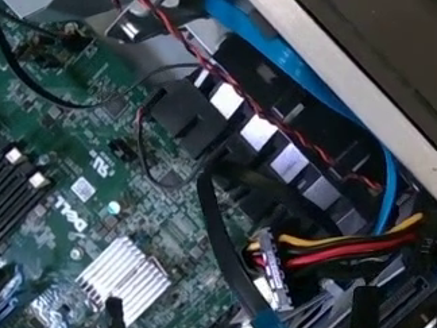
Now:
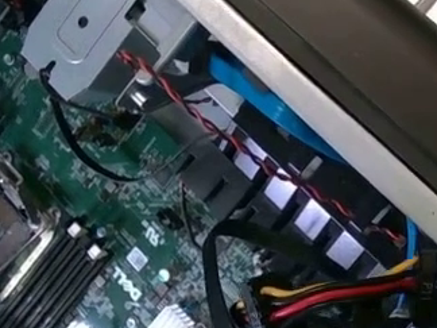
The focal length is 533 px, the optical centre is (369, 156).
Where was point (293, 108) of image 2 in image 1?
[303, 57]
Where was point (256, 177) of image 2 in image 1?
[233, 117]
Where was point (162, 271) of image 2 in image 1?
[111, 203]
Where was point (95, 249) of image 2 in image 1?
[38, 176]
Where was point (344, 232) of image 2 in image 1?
[321, 177]
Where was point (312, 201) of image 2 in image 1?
[291, 146]
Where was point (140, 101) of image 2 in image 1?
[132, 33]
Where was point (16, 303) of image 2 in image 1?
out of view
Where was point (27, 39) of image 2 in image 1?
out of view
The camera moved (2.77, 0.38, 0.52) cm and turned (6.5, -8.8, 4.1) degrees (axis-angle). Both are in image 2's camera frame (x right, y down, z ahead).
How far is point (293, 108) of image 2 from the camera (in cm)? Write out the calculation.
Same point in image 1: (303, 57)
Lens distortion: small
With the camera's turn undone = (303, 57) rotated by (-6.5, 8.8, -4.1) degrees = (381, 121)
Shift in x = 381 - 293 = 88 px
Pixels from centre = 381 - 369 = 12 px
Depth = (focal length * move right - pixels from centre * move ahead) / shift = (533 * 2.77 - 12 * 0.52) / 88 = (1476.41 - 6.24) / 88 = 1470.17 / 88 = 16.7 cm
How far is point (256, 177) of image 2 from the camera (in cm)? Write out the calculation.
Same point in image 1: (233, 117)
Lens distortion: small
With the camera's turn undone = (233, 117) rotated by (-6.5, 8.8, -4.1) degrees = (317, 185)
Shift in x = 317 - 256 = 61 px
Pixels from centre = 317 - 369 = -52 px
Depth = (focal length * move right - pixels from centre * move ahead) / shift = (533 * 2.77 - (-52) * 0.52) / 61 = (1476.41 - (-27.04)) / 61 = 1503.45 / 61 = 24.6 cm
